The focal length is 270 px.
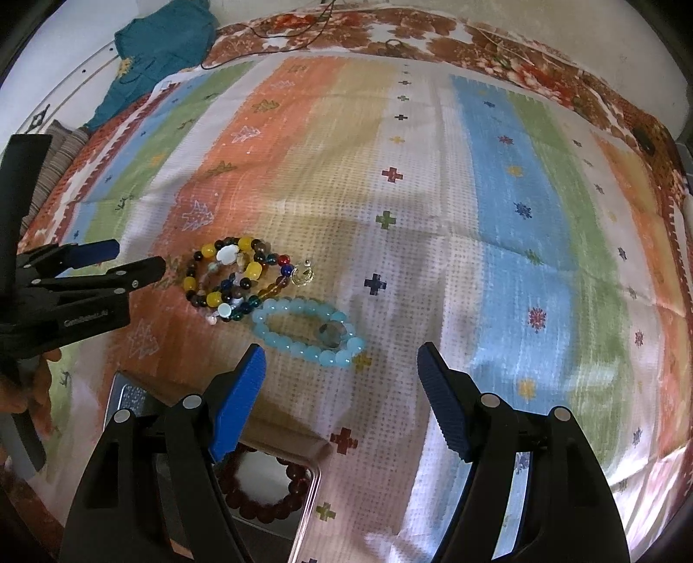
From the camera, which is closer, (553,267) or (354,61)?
(553,267)

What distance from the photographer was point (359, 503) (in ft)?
0.442

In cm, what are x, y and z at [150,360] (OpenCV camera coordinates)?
(-17.0, 6.7, 17.9)

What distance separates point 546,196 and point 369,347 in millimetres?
265

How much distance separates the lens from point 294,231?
0.221 metres

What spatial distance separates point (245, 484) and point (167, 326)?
0.145 m

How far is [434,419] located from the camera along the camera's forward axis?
0.516ft

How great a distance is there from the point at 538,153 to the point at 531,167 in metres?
0.052

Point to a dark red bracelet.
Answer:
(264, 503)

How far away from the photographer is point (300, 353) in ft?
0.591

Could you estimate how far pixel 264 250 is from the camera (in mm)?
215

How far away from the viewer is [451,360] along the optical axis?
0.570 feet

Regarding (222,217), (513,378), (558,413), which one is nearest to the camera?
(558,413)

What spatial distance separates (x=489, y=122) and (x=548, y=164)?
101 millimetres

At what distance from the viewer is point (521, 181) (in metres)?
0.239

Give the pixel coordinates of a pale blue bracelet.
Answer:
(310, 329)

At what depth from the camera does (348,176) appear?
0.789 feet

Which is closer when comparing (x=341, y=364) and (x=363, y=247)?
(x=341, y=364)

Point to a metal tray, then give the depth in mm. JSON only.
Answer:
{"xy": [310, 494], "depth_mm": 94}

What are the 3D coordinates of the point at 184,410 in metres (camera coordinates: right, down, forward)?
(-0.053, 0.042, 0.069)
